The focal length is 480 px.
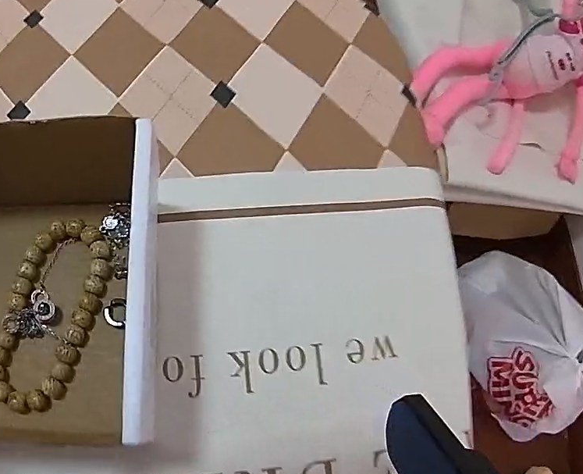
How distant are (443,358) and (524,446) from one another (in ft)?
1.98

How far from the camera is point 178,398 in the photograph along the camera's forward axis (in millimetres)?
203

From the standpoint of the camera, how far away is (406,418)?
105mm

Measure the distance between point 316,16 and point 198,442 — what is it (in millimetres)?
274

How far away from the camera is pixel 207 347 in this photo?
214 millimetres

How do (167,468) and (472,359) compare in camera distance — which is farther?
(472,359)

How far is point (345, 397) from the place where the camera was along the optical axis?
21.8 cm

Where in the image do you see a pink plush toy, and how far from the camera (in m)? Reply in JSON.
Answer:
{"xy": [526, 65], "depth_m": 0.625}

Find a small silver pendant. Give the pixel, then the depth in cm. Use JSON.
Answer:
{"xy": [38, 312], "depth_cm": 19.6}

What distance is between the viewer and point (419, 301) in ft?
0.80

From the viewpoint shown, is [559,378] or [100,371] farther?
[559,378]

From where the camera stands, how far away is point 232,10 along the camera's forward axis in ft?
0.97

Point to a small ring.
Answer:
(116, 314)

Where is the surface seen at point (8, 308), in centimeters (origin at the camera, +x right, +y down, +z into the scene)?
(-13.4, 3.4, 19.9)

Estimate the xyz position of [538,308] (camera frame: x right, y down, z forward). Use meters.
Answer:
(0.353, 0.092, 0.609)

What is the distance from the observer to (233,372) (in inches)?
8.36

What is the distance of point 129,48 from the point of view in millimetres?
271

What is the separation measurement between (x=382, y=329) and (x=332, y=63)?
0.547 ft

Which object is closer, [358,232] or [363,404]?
[363,404]

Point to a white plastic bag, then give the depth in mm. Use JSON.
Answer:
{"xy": [535, 354], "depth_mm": 557}

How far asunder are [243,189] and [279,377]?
97mm

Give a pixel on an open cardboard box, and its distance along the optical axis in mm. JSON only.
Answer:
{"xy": [140, 276], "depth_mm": 149}
